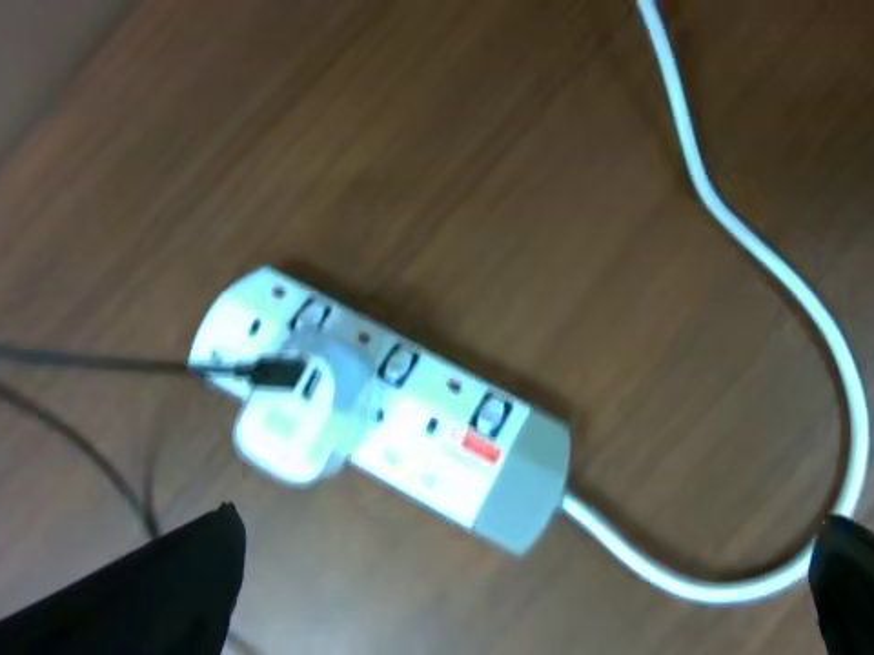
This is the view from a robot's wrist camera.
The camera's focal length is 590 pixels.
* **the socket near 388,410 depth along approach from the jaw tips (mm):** 180
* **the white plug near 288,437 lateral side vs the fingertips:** left
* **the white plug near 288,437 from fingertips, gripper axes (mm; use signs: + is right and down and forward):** [-110, 87, 150]
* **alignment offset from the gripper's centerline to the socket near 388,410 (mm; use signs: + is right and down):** [-71, 91]
